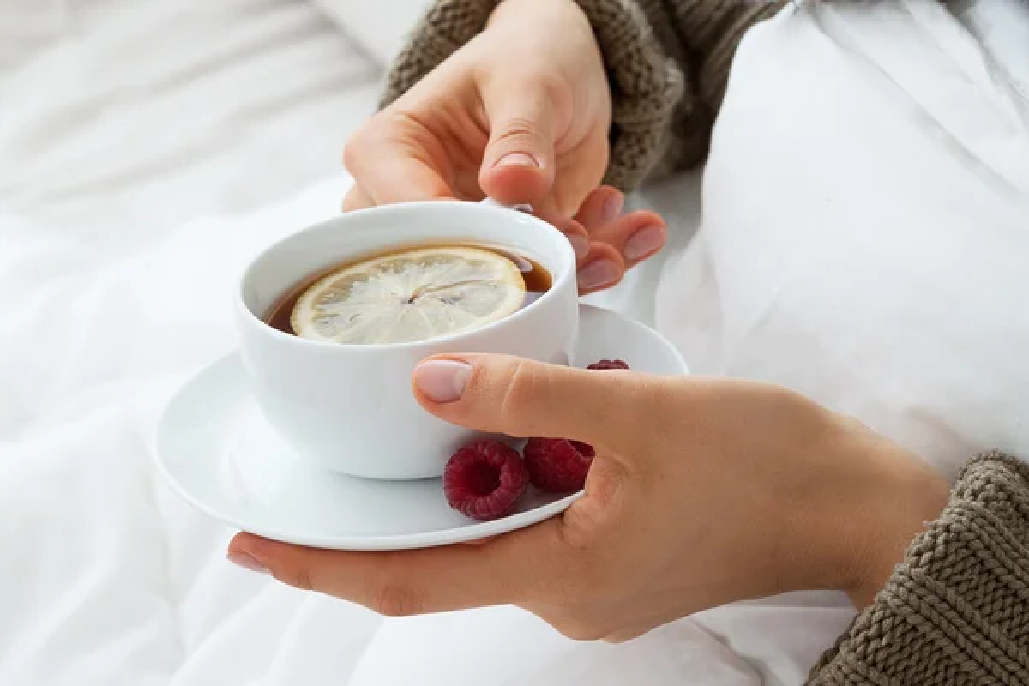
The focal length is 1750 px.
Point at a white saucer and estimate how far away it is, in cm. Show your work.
Location: (331, 501)
Edge pixels: (172, 486), (681, 373)
Span in the image = √((681 − 172)² + (486 − 373)²) = 521 px
Physical span ≈ 14.6 cm
Distance = focal length × physical span ÷ span in the image = 1750 × 14.6 ÷ 521 = 49.0 cm
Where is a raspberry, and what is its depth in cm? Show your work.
Location: (484, 481)
Edge pixels: (445, 494), (523, 465)
Span in the image = √((523 − 445)² + (494 − 465)²) = 83 px
Physical span ≈ 2.2 cm
Distance = focal length × physical span ÷ span in the image = 1750 × 2.2 ÷ 83 = 46.4 cm
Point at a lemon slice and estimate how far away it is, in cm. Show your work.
Location: (410, 297)
Edge pixels: (290, 316), (523, 280)
Span in the image = √((523 − 290)² + (316 − 280)²) = 236 px
Physical span ≈ 6.5 cm
Distance = focal length × physical span ÷ span in the image = 1750 × 6.5 ÷ 236 = 48.2 cm
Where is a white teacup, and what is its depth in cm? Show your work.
Location: (378, 378)
Edge pixels: (261, 409), (566, 240)
Span in the image = √((566 − 261)² + (409 − 240)²) = 349 px
Physical span ≈ 9.4 cm
Distance = focal length × physical span ÷ span in the image = 1750 × 9.4 ÷ 349 = 47.1 cm
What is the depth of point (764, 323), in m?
0.577
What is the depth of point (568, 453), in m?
0.472
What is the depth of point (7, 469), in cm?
60.1
